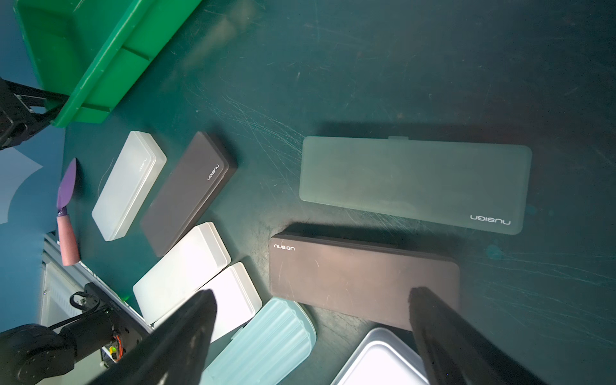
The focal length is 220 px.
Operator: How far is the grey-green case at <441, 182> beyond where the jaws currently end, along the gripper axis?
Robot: 11.1 cm
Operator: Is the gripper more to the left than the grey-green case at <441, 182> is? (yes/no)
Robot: yes
